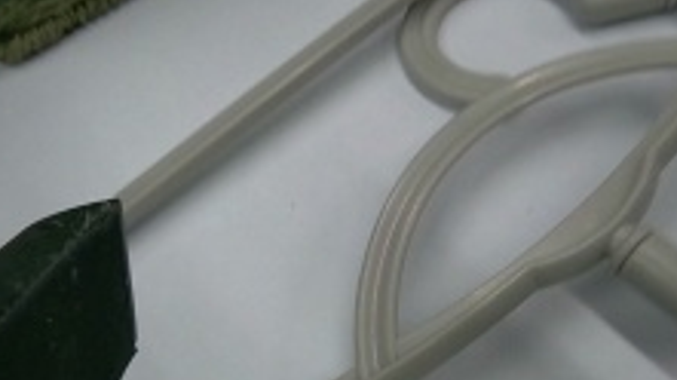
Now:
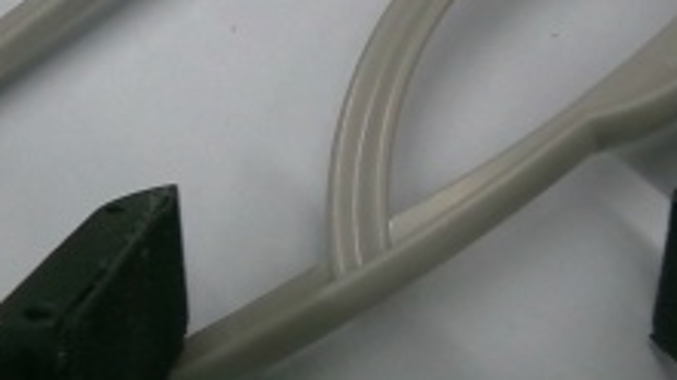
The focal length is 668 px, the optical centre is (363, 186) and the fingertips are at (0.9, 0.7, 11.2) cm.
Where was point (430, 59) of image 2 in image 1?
[428, 223]
